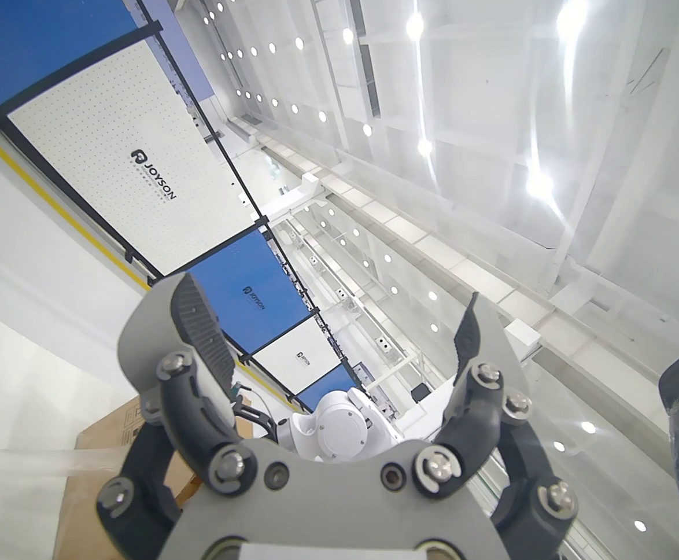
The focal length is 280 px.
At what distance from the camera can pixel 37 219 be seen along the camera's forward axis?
1.45 m

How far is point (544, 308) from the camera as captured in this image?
26.495 feet

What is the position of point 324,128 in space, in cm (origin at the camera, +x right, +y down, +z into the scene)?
(-71.4, -702.9, 1272.2)

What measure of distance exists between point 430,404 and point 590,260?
599.4 cm

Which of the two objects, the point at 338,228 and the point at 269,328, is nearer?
the point at 269,328

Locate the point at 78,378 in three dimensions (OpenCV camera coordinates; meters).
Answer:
(-0.502, 0.189, 0.497)

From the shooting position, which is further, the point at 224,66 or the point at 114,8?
the point at 224,66

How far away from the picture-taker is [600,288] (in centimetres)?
745.5

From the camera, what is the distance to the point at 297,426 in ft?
1.36

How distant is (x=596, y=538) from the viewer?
722.6 centimetres

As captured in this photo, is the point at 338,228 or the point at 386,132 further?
the point at 338,228

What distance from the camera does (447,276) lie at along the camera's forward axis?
10172 mm

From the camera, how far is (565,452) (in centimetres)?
827.4

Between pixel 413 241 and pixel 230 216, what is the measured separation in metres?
9.18

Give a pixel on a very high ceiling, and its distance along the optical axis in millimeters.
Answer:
[479, 91], 7581 millimeters

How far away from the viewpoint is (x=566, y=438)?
8.18m

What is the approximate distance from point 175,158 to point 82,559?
89.92 inches

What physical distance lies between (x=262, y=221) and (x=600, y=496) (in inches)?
474.67
